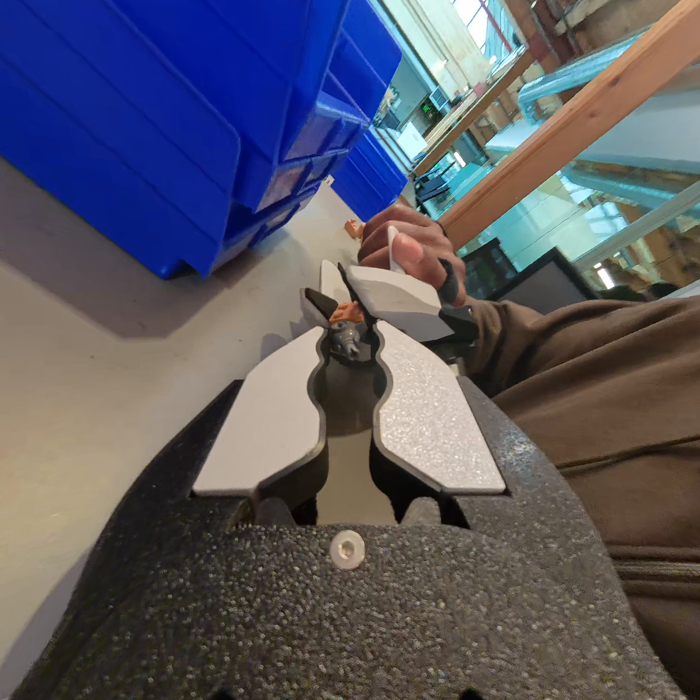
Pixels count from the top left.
Of point (588, 77) and point (273, 213), the more remote from the camera is point (588, 77).
Measured in 3D, the distance from point (461, 473) to point (440, 470) is 4 millimeters.
From the viewpoint of this photo, point (370, 30) is 237 millimeters away.
